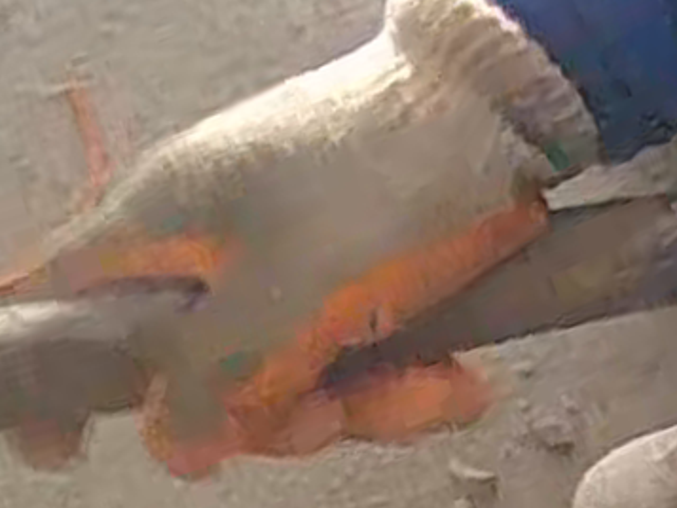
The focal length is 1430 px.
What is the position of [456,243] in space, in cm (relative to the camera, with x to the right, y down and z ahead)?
(2.7, -0.2, 33.9)

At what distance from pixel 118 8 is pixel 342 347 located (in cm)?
36.7

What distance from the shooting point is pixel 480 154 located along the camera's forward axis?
339 millimetres

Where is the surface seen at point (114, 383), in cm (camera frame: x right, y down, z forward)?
(-5.5, 3.2, 34.8)

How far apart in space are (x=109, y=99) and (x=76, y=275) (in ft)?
1.004

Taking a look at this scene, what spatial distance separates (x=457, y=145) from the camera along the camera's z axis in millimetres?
337

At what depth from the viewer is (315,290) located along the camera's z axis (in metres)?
0.327

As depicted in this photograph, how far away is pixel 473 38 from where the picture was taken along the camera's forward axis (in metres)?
0.337

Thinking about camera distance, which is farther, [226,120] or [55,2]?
[55,2]

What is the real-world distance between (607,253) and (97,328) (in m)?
0.133

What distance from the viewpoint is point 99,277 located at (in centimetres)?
34.9

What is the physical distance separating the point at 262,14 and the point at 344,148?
34.4cm

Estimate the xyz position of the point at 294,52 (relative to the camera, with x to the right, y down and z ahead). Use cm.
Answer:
(-2.0, -9.2, 66.3)

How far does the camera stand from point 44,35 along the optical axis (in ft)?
2.147

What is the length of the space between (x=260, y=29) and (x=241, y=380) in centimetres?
35.7

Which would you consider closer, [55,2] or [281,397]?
[281,397]

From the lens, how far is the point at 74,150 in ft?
2.078

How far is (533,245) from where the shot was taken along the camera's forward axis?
0.372 meters

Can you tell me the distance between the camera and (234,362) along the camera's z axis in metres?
0.328

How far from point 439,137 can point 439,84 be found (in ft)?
0.041

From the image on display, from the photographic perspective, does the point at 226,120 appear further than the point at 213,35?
No
